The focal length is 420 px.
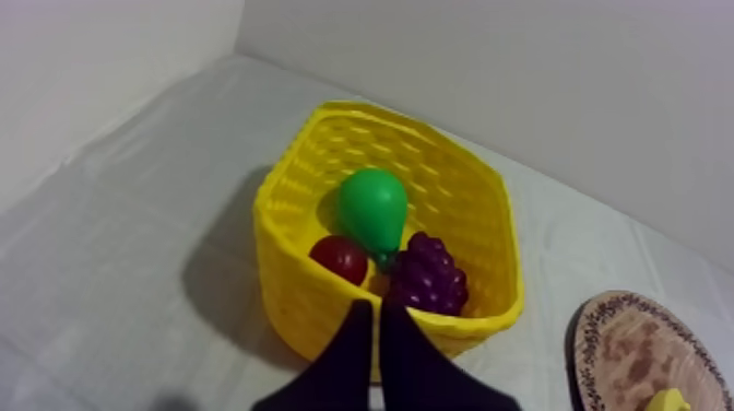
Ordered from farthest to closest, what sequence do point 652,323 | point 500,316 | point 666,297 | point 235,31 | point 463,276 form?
1. point 235,31
2. point 666,297
3. point 652,323
4. point 463,276
5. point 500,316

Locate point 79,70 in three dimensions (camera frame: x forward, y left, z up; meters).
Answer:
(0.357, 0.307, 0.148)

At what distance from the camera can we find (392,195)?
1.260 ft

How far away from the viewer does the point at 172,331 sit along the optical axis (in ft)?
0.924

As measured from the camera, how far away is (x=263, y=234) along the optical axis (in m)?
0.251

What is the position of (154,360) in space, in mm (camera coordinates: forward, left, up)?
(258, 150, -107)

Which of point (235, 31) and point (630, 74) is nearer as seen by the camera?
point (630, 74)

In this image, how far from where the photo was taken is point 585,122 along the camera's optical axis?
57.6 centimetres

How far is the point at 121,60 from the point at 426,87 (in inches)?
17.09

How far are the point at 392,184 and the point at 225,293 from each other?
177mm

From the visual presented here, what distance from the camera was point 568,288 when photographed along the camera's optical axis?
1.439 feet

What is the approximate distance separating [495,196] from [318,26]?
1.375 feet

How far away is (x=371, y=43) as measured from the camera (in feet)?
2.000

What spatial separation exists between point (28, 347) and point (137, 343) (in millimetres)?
90

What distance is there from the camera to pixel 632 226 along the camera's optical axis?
60.0 centimetres

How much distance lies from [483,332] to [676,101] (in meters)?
0.542

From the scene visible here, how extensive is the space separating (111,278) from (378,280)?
23.0cm

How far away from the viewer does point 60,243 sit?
30.4 centimetres

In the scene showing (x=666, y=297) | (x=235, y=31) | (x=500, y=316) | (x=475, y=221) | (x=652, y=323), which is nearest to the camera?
(x=500, y=316)

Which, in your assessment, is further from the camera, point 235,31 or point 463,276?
point 235,31

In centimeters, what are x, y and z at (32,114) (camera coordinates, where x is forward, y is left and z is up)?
(31.4, 33.1, 9.4)

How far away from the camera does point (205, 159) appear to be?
0.449 metres

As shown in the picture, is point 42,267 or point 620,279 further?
point 620,279
